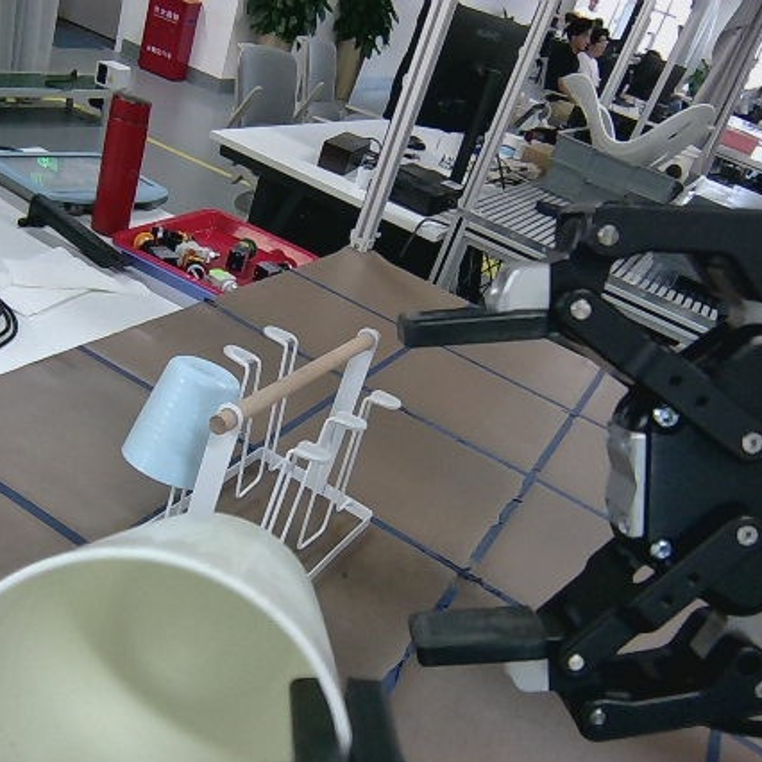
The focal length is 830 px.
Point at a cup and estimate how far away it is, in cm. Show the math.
Location: (167, 437)
Edges: (152, 476), (211, 361)
Span in the image = √((211 - 152)² + (476 - 361)²) = 129 px
Actual span ≈ 9.6 cm
Distance from the camera = focal length × actual span / span in the image = 830 × 9.6 / 129 = 61.8 cm
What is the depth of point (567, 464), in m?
1.011
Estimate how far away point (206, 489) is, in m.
0.570
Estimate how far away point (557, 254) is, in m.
0.206
